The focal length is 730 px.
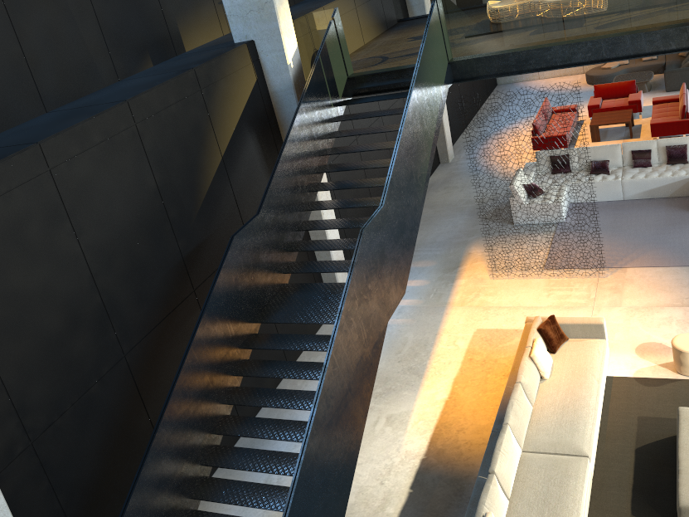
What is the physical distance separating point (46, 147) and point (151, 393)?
3.14 metres

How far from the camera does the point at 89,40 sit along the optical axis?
9627mm

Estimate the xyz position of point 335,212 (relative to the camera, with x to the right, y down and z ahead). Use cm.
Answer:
(-16, -84, 1306)

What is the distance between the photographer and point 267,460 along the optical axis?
26.4 ft

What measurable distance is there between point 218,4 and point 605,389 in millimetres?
8610

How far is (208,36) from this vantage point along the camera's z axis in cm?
1195

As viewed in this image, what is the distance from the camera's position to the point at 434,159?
17882 millimetres

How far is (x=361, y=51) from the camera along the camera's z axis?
1376 centimetres

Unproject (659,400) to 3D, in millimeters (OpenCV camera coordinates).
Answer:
(3799, 1694, 8947)

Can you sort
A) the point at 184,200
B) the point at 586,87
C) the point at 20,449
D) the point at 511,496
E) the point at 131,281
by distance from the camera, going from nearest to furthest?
1. the point at 20,449
2. the point at 511,496
3. the point at 131,281
4. the point at 184,200
5. the point at 586,87

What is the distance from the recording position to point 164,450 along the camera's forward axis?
7.70 metres

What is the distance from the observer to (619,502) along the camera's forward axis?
308 inches

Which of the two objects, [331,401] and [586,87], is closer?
[331,401]

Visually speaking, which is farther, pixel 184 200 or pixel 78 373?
pixel 184 200

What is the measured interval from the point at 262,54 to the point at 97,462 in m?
6.12

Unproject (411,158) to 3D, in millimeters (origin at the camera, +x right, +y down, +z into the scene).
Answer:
(875, -1294, 9371)

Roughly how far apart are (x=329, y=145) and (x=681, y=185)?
688cm

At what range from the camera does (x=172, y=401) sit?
25.6ft

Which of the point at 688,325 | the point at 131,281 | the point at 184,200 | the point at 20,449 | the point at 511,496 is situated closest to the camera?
the point at 20,449

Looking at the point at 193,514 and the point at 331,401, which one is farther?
the point at 193,514

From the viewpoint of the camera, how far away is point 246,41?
10.8m

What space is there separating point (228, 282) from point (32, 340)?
2.24 m

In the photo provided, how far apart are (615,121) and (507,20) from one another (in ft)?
13.3
